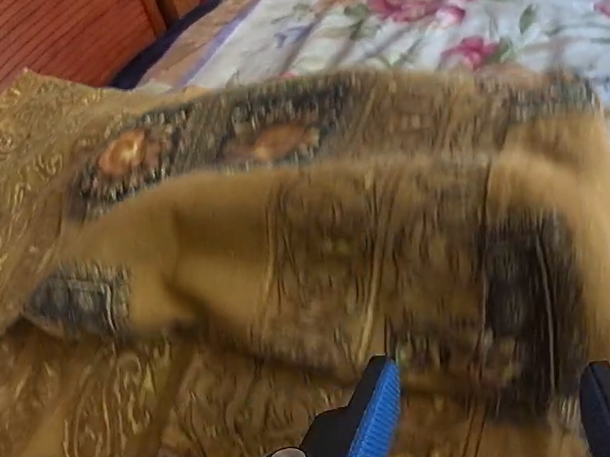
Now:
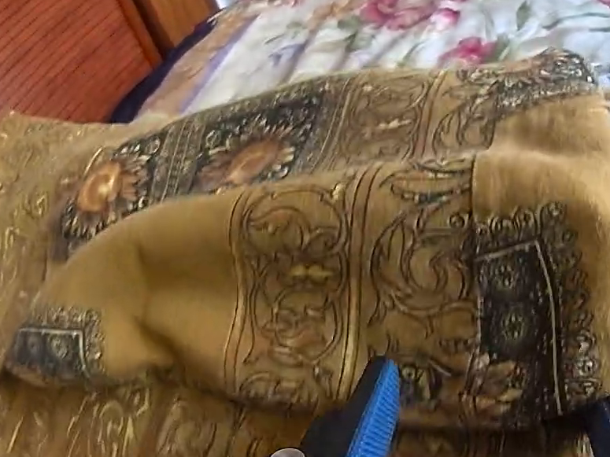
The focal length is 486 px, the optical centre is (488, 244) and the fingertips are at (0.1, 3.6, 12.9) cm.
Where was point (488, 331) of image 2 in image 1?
[491, 312]
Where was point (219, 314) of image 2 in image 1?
[249, 278]
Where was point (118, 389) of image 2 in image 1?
[136, 344]
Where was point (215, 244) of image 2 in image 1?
[252, 216]
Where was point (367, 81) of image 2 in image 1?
[392, 79]
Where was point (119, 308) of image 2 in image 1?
[148, 268]
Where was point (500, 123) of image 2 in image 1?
[512, 132]
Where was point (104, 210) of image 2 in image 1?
[126, 174]
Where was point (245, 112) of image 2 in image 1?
[272, 96]
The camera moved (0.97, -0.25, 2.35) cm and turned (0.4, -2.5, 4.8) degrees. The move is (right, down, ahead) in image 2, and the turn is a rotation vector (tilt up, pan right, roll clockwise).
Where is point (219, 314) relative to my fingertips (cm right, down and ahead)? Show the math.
Match in image 1: (249, 278)
Lens distortion: too large to triangulate
Depth ≈ 13.6 cm
Right of the camera ≈ -8.5 cm
Down from the camera ≈ 2.2 cm
Offset = (right, down, depth) - fingertips = (-8.5, 2.2, 13.6) - (0.1, 3.6, 12.9) = (-8.6, -1.4, 0.7) cm
Would closing now pinch that exact spot? no
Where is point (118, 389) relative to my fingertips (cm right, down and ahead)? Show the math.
Match in image 1: (136, 344)
Lens distortion: too large to triangulate
Depth ≈ 14.1 cm
Right of the camera ≈ -14.3 cm
Down from the camera ≈ 5.6 cm
Offset = (right, down, depth) - fingertips = (-14.3, 5.6, 14.1) - (0.1, 3.6, 12.9) = (-14.4, 2.0, 1.2) cm
Would closing now pinch that exact spot? no
